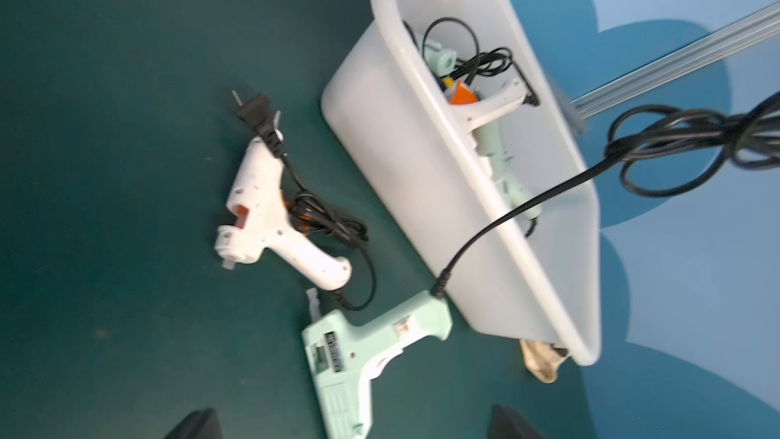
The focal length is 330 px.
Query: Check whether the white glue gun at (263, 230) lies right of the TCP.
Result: Nope.
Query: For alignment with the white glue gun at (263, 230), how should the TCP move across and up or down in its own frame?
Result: 6.7 cm to the left and 2.3 cm down.
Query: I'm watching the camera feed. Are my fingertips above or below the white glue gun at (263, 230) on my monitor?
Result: Below.
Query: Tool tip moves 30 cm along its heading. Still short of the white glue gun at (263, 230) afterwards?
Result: Nope.
